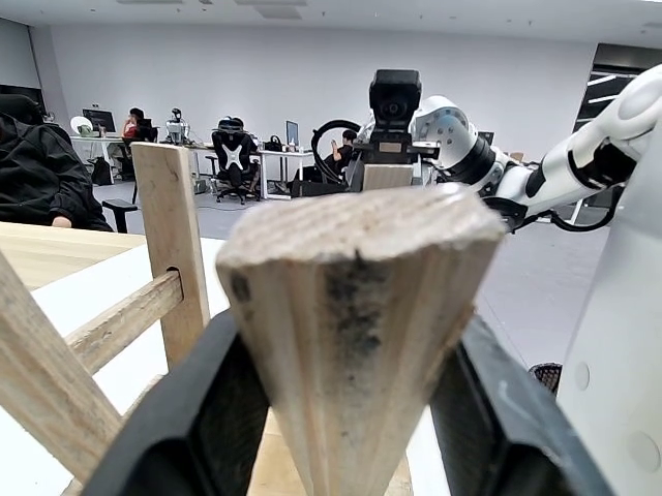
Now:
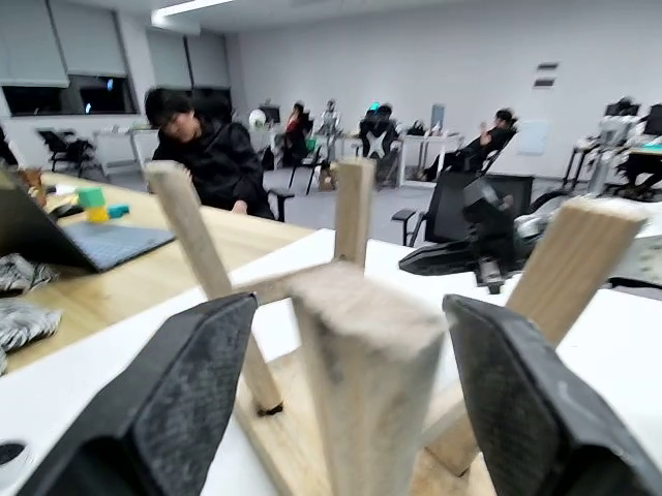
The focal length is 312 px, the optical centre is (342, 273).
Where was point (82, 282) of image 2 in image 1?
out of view
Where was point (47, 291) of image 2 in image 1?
out of view
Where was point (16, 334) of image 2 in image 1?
out of view
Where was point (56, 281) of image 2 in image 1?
out of view
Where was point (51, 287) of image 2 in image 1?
out of view
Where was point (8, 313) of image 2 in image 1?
out of view
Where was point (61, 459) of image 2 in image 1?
on the gripper
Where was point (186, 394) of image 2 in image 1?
on the gripper
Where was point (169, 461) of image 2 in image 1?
on the gripper
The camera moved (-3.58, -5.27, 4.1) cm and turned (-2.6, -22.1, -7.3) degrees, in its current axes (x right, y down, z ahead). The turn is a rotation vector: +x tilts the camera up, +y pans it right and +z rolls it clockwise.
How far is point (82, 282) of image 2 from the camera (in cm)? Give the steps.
Match in image 1: out of view, so can't triangulate
Depth by eye ~ 54.9 cm
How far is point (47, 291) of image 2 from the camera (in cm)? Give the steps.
Match in image 1: out of view, so can't triangulate
Depth by eye ~ 52.0 cm
